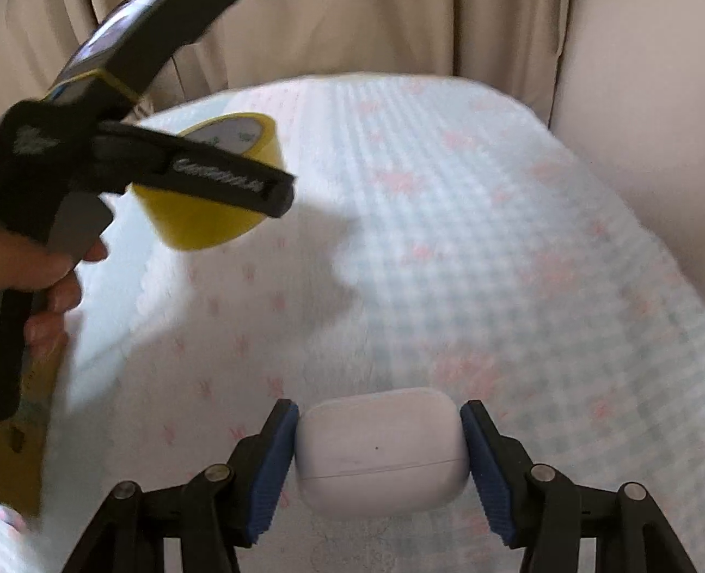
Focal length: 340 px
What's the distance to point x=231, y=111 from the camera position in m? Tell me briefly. Point x=231, y=111 lies at roughly 0.447m from the camera.
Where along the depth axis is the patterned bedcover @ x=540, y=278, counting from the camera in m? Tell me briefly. The depth of the patterned bedcover @ x=540, y=278 is 0.209m.
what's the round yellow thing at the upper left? a roll of tape
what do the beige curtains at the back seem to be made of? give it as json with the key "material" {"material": "fabric"}
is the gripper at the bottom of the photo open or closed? it's closed around a white case, with its fingers held apart by it.
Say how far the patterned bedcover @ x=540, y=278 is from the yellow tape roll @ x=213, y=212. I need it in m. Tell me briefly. As the crow flies, the patterned bedcover @ x=540, y=278 to the yellow tape roll @ x=213, y=212 is 0.208m.
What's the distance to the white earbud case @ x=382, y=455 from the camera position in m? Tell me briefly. The white earbud case @ x=382, y=455 appears at a camera distance of 0.089m.
